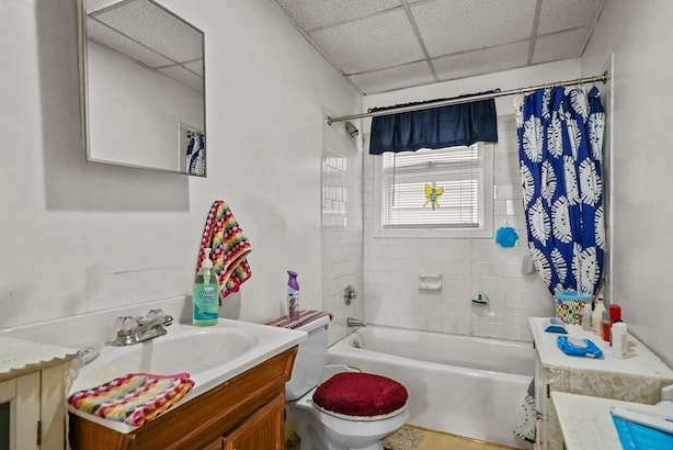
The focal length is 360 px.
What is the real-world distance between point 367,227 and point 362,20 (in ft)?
5.30

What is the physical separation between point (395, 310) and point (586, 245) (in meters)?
1.50

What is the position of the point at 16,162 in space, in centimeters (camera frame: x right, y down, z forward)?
(-83, -16, 95)

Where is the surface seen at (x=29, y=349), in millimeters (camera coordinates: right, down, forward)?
(-596, 242, 711)

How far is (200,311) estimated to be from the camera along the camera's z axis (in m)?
1.32

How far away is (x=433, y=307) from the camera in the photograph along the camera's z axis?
2.93 metres

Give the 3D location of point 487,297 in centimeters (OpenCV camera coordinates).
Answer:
(115, 56, 276)

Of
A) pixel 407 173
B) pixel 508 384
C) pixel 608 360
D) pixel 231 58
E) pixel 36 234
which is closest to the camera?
pixel 36 234

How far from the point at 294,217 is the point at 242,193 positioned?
1.52 feet

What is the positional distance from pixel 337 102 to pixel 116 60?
69.7 inches

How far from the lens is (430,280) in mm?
2922

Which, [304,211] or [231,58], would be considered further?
[304,211]

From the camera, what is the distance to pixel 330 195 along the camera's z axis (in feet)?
8.57

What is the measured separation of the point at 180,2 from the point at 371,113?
1.43 m

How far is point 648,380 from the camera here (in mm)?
1163

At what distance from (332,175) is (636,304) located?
6.12 feet

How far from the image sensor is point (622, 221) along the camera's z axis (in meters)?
1.75

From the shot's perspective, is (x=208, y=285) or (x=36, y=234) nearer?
(x=36, y=234)

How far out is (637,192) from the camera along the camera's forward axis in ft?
5.01

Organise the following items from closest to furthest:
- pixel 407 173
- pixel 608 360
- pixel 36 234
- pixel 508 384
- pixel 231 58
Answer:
pixel 36 234 < pixel 608 360 < pixel 231 58 < pixel 508 384 < pixel 407 173

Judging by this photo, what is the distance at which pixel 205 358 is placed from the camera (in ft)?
4.10

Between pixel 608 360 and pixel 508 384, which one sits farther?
pixel 508 384

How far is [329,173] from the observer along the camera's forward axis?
2603 mm
